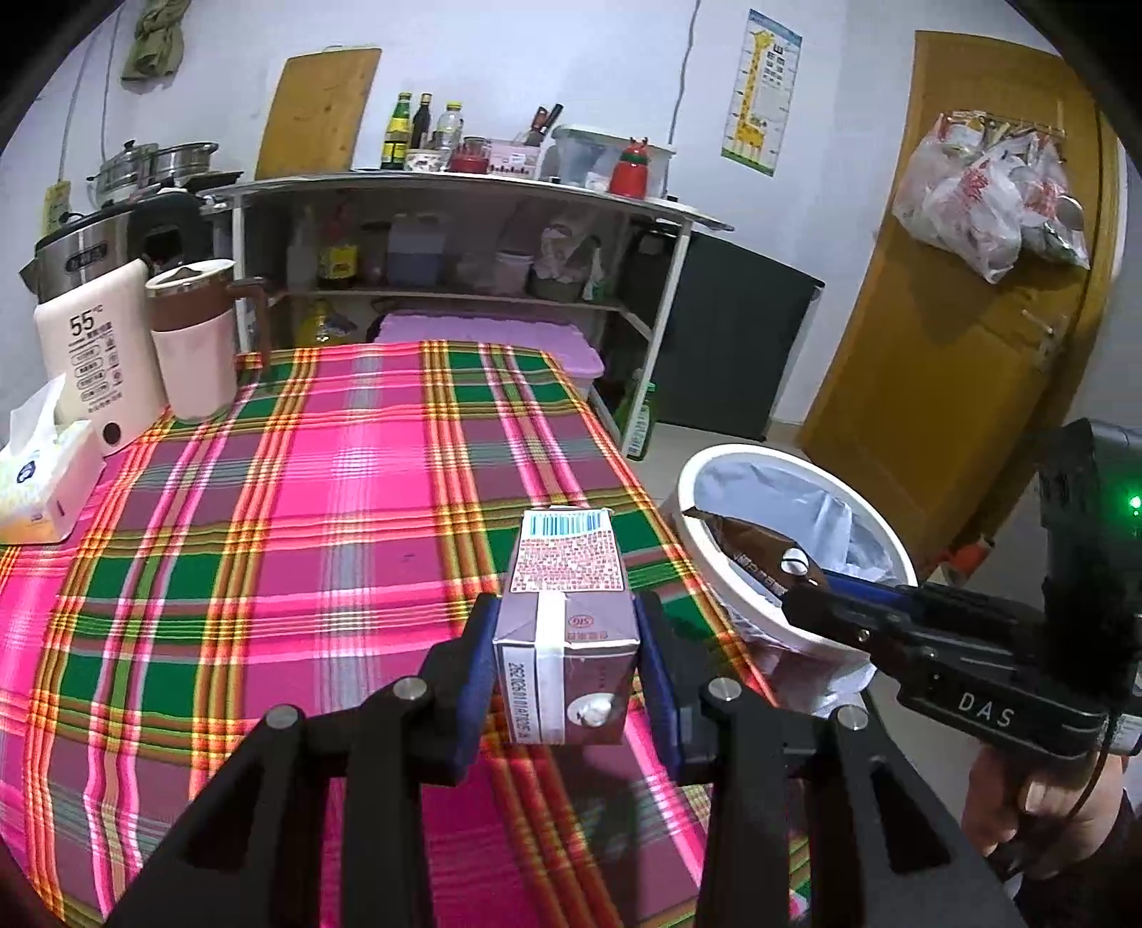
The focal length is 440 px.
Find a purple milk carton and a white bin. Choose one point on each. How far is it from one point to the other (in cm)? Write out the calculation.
Purple milk carton: at (564, 639), depth ≈ 10.2 cm
White bin: at (814, 672), depth ≈ 25.3 cm
Difference in the image plane ≈ 19.7 cm
Depth difference = 25.3 - 10.2 = 15.1 cm
Straight-line distance = √(difference in the image plane² + depth difference²) = √(19.7² + 15.1²) = 24.8 cm
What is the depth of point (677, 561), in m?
0.28
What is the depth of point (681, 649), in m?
0.09
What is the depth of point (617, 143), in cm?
84.1
